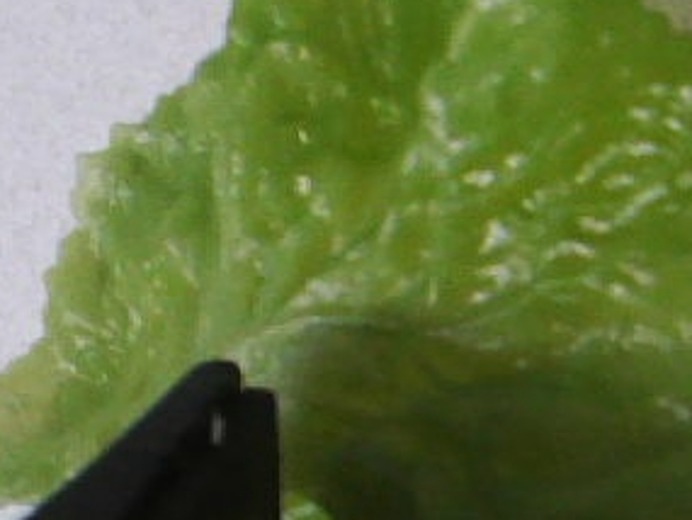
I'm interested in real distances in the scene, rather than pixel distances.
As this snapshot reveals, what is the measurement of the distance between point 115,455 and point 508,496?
0.042 meters

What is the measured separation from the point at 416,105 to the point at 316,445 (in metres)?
0.040

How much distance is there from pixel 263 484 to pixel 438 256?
0.101 ft

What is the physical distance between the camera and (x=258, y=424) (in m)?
0.113

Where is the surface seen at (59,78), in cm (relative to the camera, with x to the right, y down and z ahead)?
(-4.9, -3.2, 21.4)

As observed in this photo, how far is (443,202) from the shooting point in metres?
0.132

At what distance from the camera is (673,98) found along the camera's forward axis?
0.117m

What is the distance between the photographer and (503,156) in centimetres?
12.7

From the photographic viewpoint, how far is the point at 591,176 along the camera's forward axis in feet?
0.395

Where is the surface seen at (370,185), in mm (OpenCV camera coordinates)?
(3, -9, 142)

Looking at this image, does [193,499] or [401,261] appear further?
[401,261]

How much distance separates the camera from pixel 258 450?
0.372ft

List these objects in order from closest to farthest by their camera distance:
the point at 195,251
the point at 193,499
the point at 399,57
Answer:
the point at 193,499
the point at 399,57
the point at 195,251

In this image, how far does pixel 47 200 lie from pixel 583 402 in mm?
119

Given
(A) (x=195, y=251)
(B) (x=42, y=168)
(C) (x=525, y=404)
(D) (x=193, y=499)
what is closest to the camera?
(D) (x=193, y=499)

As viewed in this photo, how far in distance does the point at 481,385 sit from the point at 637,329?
0.69 inches

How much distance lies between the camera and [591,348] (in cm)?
11.9

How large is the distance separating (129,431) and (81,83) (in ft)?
0.390

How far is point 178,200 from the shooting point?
180 mm

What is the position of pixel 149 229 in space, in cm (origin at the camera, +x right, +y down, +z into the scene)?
(-2.9, -0.5, 18.2)

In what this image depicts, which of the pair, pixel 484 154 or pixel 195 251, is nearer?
pixel 484 154

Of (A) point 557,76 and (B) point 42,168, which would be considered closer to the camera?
(A) point 557,76

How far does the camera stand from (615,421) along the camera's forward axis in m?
0.118
